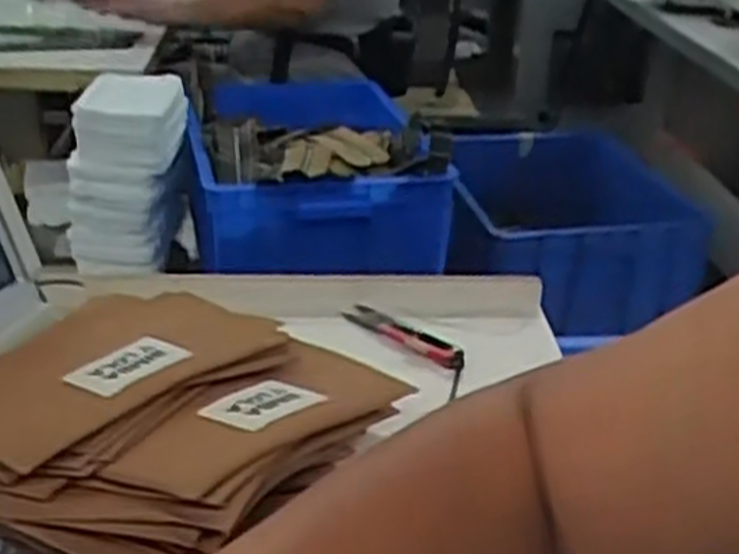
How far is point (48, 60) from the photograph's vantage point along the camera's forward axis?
1.69 m

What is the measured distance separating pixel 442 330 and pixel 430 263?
0.88m

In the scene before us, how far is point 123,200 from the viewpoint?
1495mm

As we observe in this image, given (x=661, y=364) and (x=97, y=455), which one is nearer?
(x=661, y=364)

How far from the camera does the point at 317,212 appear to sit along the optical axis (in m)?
1.40

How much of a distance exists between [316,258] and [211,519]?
3.352 feet

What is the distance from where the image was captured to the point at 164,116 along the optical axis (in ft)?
4.99

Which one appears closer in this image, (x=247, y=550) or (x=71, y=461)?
(x=247, y=550)

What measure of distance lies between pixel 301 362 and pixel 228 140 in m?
1.09

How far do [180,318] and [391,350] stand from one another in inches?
5.95

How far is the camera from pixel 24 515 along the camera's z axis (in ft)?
1.51

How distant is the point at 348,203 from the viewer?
140.3 centimetres

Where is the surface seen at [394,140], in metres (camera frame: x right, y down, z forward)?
(0.039, -0.217, 1.637)

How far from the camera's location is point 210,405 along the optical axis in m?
0.52

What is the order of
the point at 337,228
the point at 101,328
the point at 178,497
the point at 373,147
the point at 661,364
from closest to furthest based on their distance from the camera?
the point at 661,364 < the point at 178,497 < the point at 101,328 < the point at 337,228 < the point at 373,147

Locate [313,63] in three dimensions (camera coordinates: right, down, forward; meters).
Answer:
(-0.105, -0.399, 1.924)

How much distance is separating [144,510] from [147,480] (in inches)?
0.71

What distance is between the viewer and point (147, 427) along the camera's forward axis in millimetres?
496

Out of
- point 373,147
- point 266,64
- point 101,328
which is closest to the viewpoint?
point 101,328

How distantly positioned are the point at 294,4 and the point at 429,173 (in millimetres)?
561

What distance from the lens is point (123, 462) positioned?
1.550 ft

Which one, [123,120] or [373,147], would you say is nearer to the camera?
[123,120]

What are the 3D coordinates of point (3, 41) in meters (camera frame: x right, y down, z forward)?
(-0.710, -0.457, 1.978)
